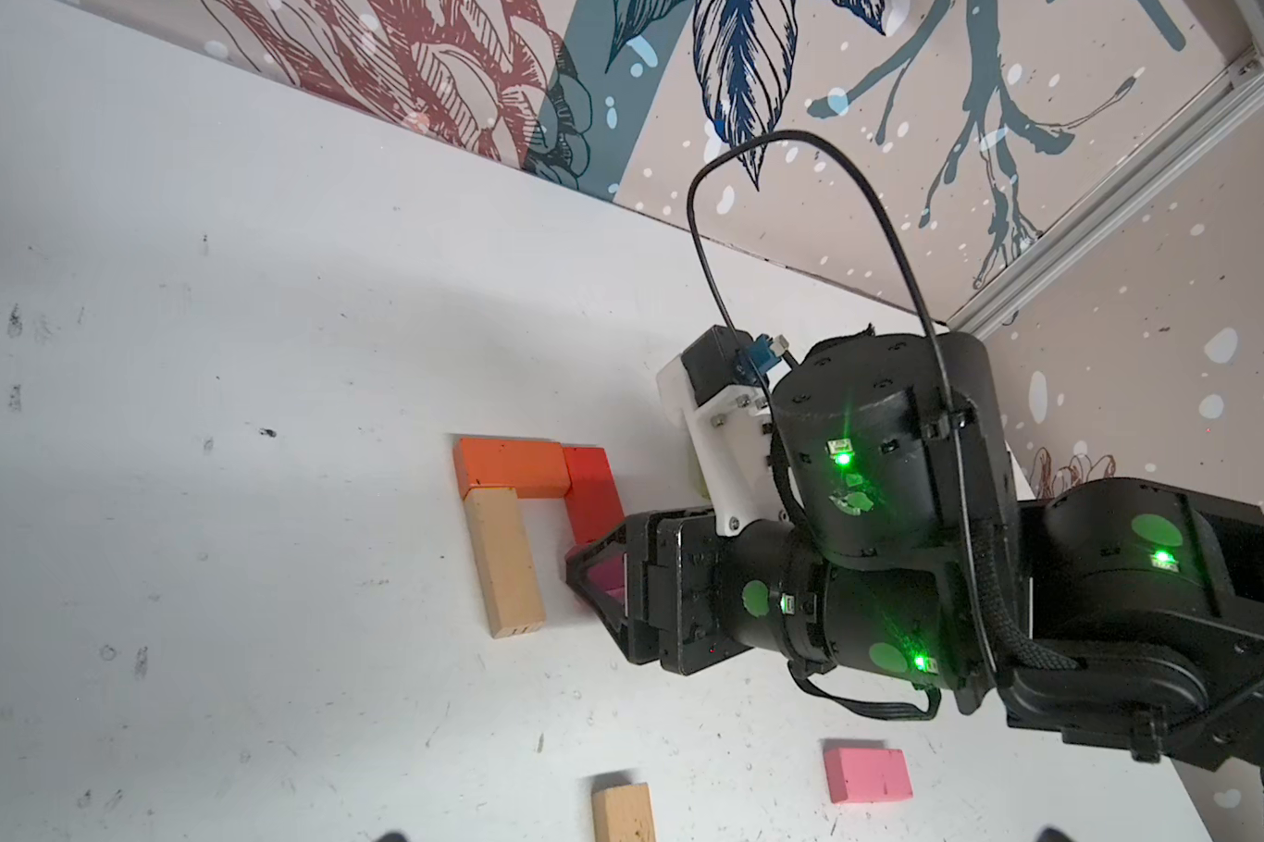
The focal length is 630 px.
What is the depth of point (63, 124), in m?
0.315
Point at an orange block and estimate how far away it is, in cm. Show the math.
Position in the image: (521, 464)
Endpoints: (456, 466), (567, 470)
Span in pixels = √((567 - 456)² + (470 - 466)²) = 111 px
Actual span ≈ 6.2 cm
Depth = focal length × actual span / span in pixels = 630 × 6.2 / 111 = 35.2 cm
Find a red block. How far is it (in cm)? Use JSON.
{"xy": [595, 511], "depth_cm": 37.1}
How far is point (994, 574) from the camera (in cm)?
19.6
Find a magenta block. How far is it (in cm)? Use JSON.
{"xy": [866, 773], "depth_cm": 39.5}
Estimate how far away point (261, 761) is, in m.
0.243
